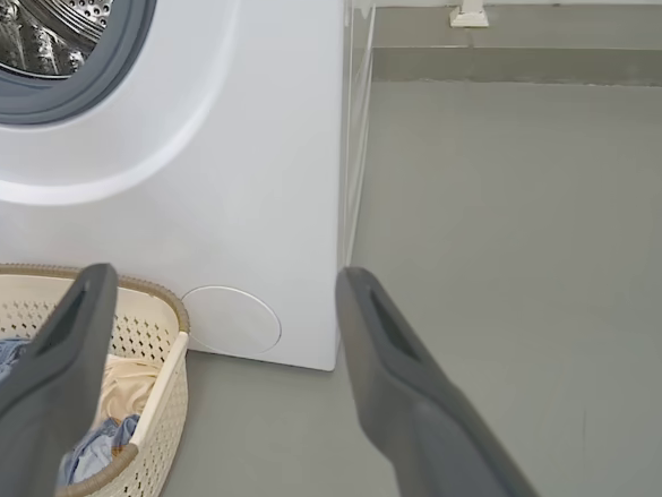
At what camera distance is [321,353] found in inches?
21.96

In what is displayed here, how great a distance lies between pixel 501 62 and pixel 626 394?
0.68 m

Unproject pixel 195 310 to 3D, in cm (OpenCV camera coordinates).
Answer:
(-13.2, 6.1, 54.5)

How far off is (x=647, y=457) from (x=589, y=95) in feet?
2.35

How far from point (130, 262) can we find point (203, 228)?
0.10 meters

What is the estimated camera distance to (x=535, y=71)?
43.22 inches

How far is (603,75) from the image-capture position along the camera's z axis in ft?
3.62

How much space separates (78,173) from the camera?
1.529 feet

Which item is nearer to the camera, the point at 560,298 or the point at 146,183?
the point at 146,183

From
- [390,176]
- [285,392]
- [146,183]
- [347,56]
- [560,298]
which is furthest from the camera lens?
[390,176]

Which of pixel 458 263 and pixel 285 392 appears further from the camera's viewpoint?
pixel 458 263

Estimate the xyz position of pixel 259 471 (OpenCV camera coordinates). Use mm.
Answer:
(-65, 198, 521)

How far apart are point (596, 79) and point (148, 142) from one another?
0.94 meters

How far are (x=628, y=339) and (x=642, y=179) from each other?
1.059 ft

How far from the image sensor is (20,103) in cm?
42.6

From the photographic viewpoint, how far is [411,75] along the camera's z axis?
109.8 centimetres

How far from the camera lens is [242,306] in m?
0.53

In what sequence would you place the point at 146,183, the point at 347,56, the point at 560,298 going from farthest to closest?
the point at 560,298 → the point at 146,183 → the point at 347,56

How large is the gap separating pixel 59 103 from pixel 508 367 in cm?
49.5

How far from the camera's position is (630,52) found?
3.512 feet

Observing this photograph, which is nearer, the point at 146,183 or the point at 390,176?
the point at 146,183

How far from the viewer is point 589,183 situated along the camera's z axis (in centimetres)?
87.0

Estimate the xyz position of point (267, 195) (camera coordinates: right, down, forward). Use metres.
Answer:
(-0.049, -0.041, 0.435)
